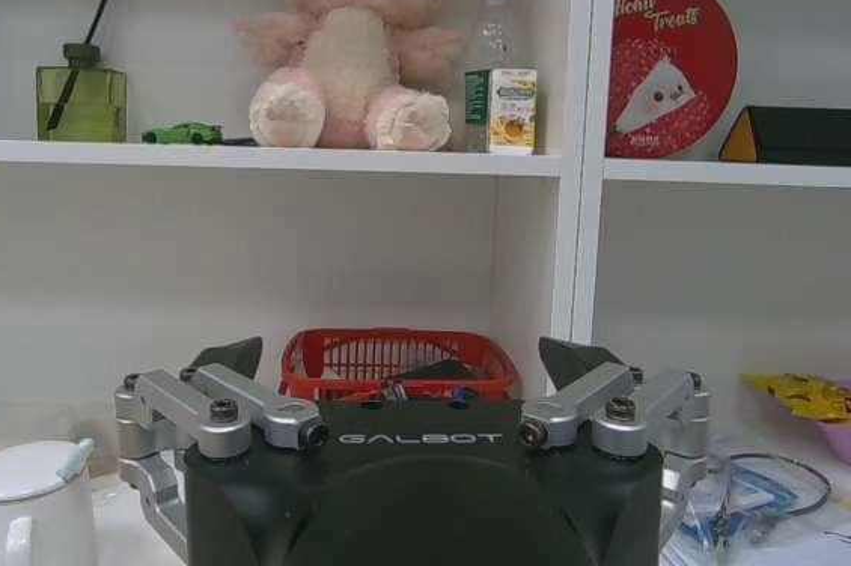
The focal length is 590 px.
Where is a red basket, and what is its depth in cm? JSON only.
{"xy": [398, 360], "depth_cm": 76.5}
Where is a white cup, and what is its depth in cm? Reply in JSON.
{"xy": [21, 502], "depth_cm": 41.7}
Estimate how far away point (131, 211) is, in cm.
75.3
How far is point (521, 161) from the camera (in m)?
0.52
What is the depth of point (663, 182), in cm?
76.1
